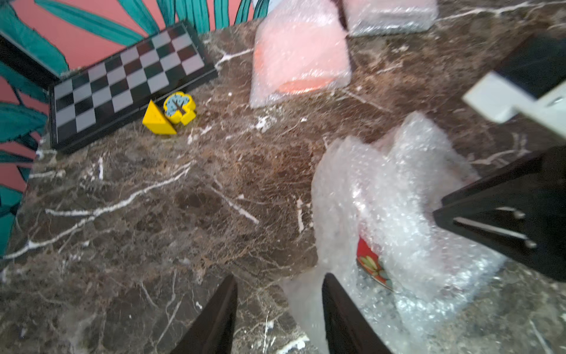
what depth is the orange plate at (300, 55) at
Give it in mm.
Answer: The orange plate at (300, 55) is at a depth of 299 millimetres.
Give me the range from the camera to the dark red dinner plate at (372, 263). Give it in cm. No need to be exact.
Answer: The z-distance from the camera to the dark red dinner plate at (372, 263) is 20 centimetres.
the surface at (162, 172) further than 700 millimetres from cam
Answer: no
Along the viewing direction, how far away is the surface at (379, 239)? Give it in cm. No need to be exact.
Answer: In this image, the depth of the surface at (379, 239) is roughly 19 centimetres.
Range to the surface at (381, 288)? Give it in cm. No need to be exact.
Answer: Looking through the camera, the surface at (381, 288) is about 21 centimetres away.
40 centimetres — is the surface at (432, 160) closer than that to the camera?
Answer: yes
